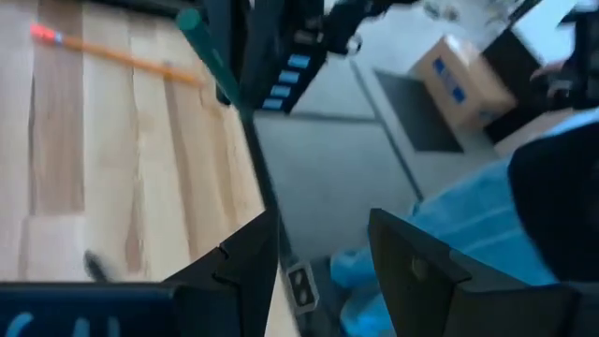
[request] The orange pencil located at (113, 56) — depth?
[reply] 39 centimeters.
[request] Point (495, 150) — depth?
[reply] 293 centimeters.
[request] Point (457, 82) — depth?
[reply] 265 centimeters.
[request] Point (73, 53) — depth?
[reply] 36 centimeters.
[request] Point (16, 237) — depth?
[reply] 25 centimeters.
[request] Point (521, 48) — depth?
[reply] 265 centimeters.
